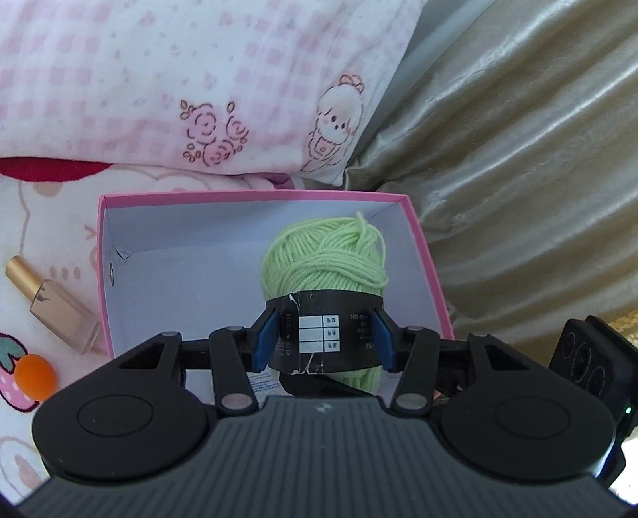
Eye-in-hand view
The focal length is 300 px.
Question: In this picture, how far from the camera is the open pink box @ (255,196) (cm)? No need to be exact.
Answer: The image puts the open pink box @ (255,196) at a depth of 22 cm.

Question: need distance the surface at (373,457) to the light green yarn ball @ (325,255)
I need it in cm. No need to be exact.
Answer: The surface at (373,457) and the light green yarn ball @ (325,255) sit about 11 cm from each other.

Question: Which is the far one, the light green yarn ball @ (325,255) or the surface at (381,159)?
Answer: Out of the light green yarn ball @ (325,255) and the surface at (381,159), the one further from the camera is the surface at (381,159).

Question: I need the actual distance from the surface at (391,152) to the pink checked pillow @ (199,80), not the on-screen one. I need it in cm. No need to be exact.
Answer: The vector from the surface at (391,152) to the pink checked pillow @ (199,80) has a length of 43 cm.

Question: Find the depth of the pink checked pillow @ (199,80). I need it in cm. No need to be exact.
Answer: The distance from the camera to the pink checked pillow @ (199,80) is 24 cm.

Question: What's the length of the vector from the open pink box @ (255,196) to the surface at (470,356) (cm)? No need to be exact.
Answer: Taking depth into account, the open pink box @ (255,196) and the surface at (470,356) are 18 cm apart.

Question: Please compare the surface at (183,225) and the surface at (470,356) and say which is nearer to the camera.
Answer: Depth-wise, of the surface at (183,225) and the surface at (470,356), the nearer is the surface at (470,356).

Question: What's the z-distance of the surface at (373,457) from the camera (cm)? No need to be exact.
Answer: Seen from the camera, the surface at (373,457) lies at a depth of 5 cm.

